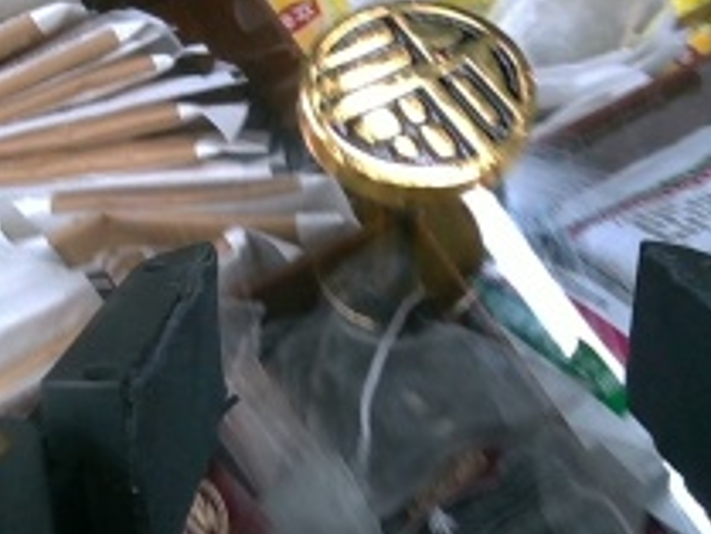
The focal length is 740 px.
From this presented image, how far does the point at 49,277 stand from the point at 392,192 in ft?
0.199

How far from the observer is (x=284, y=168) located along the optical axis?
0.145 m

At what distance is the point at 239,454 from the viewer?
0.106 metres

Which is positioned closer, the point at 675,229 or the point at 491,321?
the point at 491,321

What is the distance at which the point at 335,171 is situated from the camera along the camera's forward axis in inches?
3.93

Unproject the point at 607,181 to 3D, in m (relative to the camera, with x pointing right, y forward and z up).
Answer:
(0.055, 0.159, 0.019)

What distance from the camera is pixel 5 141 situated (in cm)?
14.6

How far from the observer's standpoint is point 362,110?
100 mm

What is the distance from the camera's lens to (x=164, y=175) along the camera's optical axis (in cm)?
13.8

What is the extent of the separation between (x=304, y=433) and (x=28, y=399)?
4.3cm

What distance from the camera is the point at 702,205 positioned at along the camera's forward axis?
0.500ft

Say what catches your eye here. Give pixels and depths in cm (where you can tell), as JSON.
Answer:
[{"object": "clear packet", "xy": [375, 481]}, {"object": "gold knob", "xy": [416, 103], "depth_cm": 10.0}]

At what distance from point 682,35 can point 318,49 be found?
0.082m

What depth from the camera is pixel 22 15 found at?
0.163 metres

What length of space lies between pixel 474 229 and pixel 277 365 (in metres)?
0.044

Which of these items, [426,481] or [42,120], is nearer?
[426,481]

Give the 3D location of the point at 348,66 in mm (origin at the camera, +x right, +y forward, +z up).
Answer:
(-1, 103, 28)
